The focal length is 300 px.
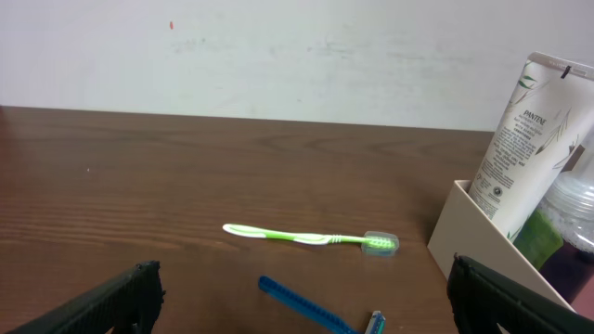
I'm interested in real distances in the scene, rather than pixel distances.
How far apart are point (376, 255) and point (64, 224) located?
350 mm

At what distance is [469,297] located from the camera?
74 millimetres

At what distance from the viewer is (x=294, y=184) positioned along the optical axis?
0.430 metres

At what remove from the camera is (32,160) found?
0.439 metres

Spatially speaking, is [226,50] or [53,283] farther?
[226,50]

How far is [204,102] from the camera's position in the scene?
0.593 m

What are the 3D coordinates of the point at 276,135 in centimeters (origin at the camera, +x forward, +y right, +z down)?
(55.5, -4.3, -5.9)

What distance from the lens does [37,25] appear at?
1.681 feet

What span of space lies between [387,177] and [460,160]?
0.527 ft

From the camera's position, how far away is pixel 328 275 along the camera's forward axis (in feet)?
0.984

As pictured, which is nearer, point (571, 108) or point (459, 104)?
point (571, 108)

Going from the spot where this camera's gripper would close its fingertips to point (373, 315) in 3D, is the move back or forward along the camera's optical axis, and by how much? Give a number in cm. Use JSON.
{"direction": "forward", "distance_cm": 15.9}

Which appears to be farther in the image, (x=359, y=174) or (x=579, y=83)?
(x=359, y=174)

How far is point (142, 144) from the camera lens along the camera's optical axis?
0.497m

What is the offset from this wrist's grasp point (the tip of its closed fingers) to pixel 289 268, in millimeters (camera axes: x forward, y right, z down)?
(209, -9, 68)

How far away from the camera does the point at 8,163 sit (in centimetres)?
42.7

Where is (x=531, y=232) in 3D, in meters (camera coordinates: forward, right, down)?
(0.252, 0.196, 0.055)

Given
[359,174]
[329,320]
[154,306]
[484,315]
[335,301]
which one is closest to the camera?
[484,315]

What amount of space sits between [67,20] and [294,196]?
496 mm

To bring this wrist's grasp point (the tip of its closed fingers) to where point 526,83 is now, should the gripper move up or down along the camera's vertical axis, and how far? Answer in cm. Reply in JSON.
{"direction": "up", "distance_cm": 10.0}

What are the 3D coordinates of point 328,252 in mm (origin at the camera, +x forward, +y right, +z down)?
(324, 31, 91)

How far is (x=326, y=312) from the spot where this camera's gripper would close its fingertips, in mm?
190

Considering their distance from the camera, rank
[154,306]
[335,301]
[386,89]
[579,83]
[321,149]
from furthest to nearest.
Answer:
[386,89]
[321,149]
[335,301]
[579,83]
[154,306]

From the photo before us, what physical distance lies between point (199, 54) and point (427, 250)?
1.599 feet

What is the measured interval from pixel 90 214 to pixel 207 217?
0.446 feet

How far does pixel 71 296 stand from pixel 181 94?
0.411m

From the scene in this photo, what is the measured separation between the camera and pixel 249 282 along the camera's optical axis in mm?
287
